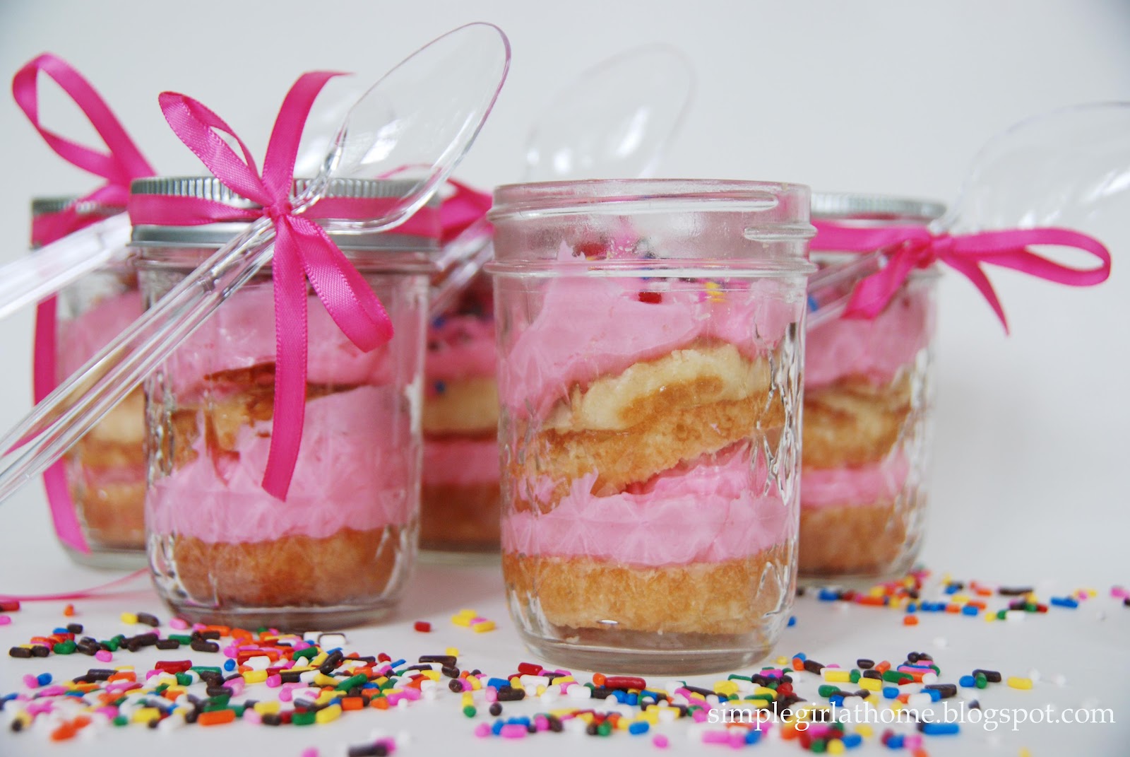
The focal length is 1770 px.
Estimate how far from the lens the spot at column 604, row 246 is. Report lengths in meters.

0.356m.

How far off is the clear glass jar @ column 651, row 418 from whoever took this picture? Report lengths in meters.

0.353m.

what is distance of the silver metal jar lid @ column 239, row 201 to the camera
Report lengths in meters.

0.380m.

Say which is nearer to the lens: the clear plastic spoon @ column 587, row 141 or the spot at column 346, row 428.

The spot at column 346, row 428.

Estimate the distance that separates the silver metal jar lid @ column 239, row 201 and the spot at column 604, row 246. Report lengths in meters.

0.082m.

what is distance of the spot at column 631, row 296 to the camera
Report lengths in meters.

0.353m.

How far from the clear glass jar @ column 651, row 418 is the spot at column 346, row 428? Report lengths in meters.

0.076m.

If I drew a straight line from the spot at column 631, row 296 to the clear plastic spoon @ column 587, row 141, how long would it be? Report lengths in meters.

0.157m.

